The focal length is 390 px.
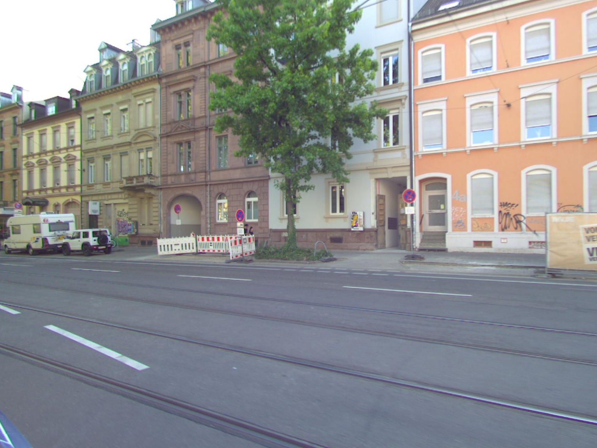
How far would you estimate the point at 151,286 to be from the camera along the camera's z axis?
10.7m

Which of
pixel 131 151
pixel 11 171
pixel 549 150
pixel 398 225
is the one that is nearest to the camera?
pixel 549 150

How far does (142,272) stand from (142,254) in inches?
480

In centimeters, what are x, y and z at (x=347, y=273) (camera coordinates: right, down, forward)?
(170, 166, 1342)

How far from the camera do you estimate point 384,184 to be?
2266cm

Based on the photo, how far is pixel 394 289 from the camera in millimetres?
9598

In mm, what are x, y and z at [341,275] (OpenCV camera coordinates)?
(1417, 1642, 12808)

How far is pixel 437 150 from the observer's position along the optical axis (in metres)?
19.4

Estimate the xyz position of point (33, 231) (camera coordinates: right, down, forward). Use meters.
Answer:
(-18.35, 0.51, 27.26)

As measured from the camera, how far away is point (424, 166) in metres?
19.8

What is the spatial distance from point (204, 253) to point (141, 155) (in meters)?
12.9

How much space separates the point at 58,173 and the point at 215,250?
2436cm

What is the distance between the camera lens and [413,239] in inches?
781

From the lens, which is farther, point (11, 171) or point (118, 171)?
point (11, 171)

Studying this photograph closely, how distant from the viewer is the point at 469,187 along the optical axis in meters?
18.7

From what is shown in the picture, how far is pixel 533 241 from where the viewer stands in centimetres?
1730

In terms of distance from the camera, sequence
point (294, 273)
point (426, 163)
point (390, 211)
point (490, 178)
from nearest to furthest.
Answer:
point (294, 273)
point (490, 178)
point (426, 163)
point (390, 211)

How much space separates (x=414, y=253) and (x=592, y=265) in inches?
341

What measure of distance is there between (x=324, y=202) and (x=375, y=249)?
410 cm

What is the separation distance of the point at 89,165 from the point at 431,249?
3059 cm

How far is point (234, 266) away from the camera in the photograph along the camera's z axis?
57.8ft

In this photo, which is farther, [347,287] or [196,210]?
[196,210]

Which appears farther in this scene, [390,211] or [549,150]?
[390,211]
